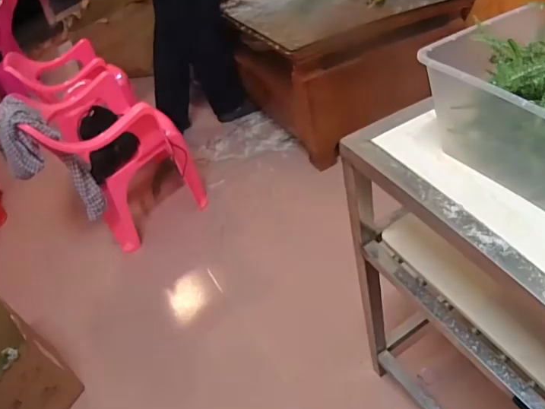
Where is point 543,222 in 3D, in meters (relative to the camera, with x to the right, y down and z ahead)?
(0.298, 0.012, 0.456)

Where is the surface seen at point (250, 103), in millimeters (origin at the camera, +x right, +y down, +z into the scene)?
(-117, -472, 2160)

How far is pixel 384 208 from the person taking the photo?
75.4cm

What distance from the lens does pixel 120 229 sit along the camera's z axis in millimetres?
1672

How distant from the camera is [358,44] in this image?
146.9cm

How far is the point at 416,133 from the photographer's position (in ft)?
2.015

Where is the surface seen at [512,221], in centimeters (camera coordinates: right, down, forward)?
(26.3, 1.4, 46.8)

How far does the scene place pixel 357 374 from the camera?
1.186 metres

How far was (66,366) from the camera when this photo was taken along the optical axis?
131.2 centimetres

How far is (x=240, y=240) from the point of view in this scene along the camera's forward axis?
1651 millimetres

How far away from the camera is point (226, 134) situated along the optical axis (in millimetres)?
2112

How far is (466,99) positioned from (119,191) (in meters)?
1.332

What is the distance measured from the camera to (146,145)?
1560 mm

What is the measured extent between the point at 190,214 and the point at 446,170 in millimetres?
1358
